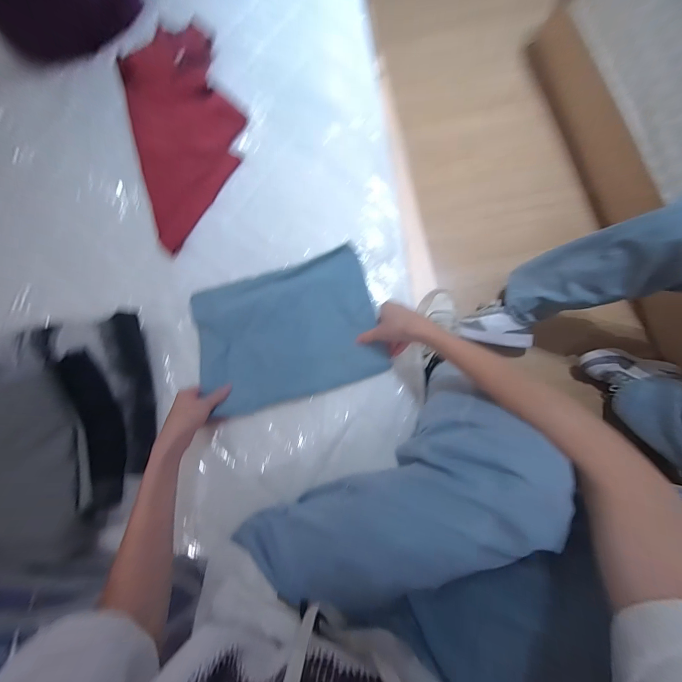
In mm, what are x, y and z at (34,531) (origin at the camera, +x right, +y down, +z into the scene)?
(-443, 275, 445)

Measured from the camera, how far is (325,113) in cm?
64.3

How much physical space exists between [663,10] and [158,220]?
1.169 metres

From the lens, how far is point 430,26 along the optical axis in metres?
1.042

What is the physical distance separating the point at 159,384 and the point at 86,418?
0.364 ft

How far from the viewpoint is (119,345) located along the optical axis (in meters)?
0.512

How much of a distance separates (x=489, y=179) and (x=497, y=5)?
0.494 m

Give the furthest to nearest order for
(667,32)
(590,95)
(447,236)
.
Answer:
(447,236) > (590,95) > (667,32)

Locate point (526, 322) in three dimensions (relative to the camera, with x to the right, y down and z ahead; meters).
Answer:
(0.530, -0.054, 0.879)

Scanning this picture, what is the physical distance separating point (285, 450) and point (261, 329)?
0.709ft

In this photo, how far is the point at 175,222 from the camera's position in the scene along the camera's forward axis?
23.64 inches

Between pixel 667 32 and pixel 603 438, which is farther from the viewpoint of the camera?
pixel 667 32

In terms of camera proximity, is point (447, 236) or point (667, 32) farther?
point (447, 236)

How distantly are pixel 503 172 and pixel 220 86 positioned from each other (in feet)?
3.346

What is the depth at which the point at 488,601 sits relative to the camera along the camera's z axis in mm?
317

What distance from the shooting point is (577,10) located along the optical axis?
854 mm

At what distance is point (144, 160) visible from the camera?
0.623 metres

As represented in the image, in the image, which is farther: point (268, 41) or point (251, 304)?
point (268, 41)

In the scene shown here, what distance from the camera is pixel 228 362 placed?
21.22 inches

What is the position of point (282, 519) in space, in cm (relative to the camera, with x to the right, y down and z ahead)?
(-8.5, 25.8, 44.5)

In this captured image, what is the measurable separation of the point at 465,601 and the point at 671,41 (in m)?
1.153

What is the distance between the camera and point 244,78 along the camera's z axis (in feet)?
2.152

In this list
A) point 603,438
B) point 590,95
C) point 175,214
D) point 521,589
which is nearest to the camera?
point 603,438
